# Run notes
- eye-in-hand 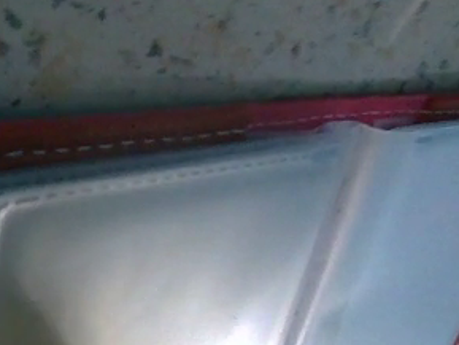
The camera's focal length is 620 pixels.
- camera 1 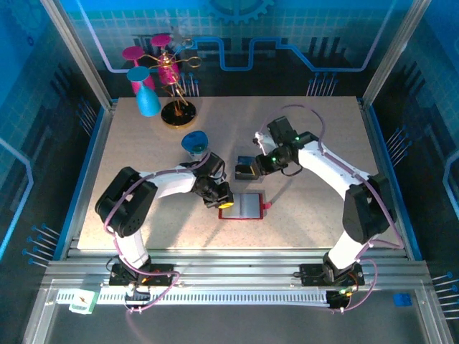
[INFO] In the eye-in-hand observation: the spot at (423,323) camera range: 14.6 centimeters
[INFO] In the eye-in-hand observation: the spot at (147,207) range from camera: 7.4 centimeters
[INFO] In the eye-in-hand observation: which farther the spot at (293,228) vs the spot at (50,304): The spot at (293,228)
